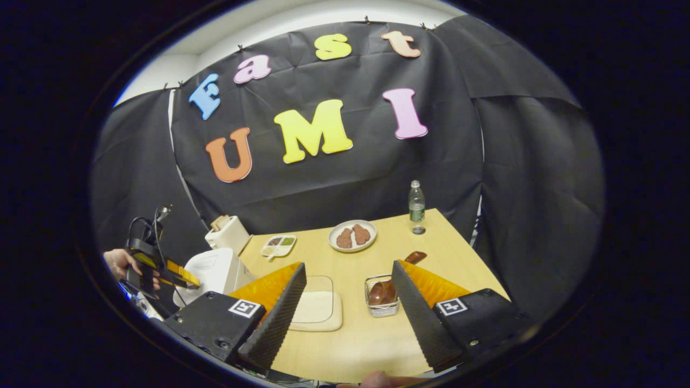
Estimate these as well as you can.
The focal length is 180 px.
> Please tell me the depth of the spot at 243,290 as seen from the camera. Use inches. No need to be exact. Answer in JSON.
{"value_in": 3}
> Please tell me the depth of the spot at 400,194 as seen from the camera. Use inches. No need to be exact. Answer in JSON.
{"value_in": 34}
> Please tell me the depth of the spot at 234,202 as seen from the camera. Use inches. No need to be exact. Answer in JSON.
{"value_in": 34}
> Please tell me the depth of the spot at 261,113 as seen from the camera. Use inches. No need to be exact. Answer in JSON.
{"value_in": 29}
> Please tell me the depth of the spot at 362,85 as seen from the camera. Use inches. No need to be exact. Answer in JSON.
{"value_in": 28}
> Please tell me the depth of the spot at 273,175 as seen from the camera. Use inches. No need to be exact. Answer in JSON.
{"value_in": 33}
